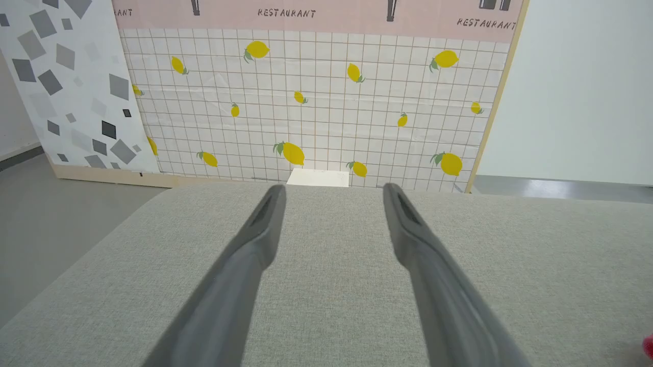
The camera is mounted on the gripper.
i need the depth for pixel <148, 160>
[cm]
102.1cm.
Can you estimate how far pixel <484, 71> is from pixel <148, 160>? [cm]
128.5cm.
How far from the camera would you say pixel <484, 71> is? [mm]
765mm.
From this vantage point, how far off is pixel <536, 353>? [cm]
19.5cm.
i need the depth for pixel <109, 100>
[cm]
90.2cm.
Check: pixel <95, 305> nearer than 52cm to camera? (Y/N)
Y.
